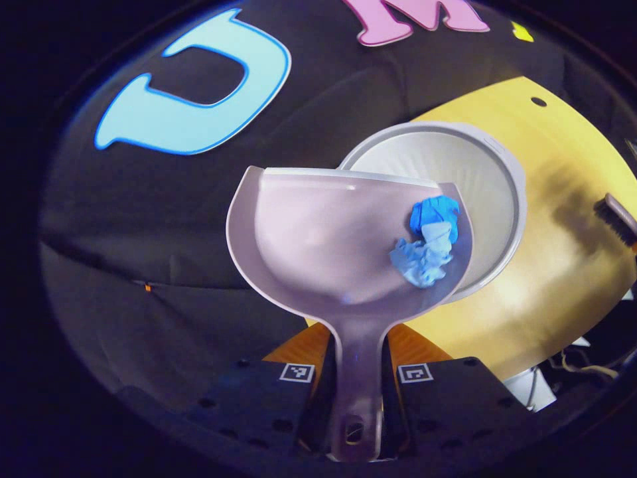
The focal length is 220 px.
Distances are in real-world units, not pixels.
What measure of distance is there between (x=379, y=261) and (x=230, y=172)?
0.352 m

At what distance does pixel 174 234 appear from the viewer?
0.437m

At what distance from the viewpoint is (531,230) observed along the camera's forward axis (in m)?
0.302

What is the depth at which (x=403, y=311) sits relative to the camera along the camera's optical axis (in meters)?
0.126

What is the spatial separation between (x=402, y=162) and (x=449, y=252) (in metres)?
0.319

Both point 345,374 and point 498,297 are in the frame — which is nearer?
point 345,374

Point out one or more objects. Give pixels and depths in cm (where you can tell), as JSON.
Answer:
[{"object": "white ribbed plastic garbage bin", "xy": [495, 199]}, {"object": "yellow wood-grain worktop", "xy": [568, 265]}, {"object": "pale mauve plastic dustpan", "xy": [330, 245], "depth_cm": 17.1}]

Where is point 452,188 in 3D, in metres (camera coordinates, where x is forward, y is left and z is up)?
(0.161, -0.120, 0.054)

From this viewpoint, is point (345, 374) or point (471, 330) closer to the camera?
point (345, 374)

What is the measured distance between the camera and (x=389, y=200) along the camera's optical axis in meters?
0.173

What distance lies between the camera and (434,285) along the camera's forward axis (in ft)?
0.447

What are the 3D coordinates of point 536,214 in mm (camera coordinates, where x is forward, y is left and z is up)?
(291, -495, 72)

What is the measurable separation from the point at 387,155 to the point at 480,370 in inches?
18.03

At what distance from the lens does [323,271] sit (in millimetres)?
165

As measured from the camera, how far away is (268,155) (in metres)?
0.386

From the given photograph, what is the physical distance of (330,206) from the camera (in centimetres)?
17.7

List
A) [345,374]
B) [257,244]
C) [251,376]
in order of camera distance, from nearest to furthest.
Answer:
[251,376]
[345,374]
[257,244]

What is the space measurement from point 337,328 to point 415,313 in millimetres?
52
